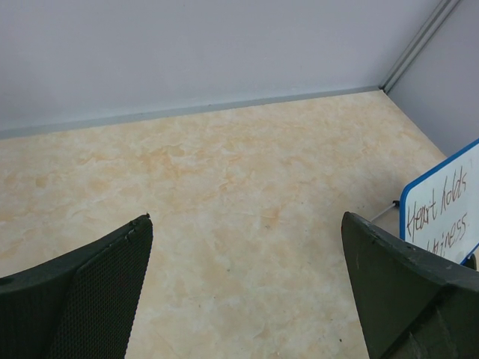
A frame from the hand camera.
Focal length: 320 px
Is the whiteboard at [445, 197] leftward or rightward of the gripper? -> Right
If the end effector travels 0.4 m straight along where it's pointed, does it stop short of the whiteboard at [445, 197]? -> No
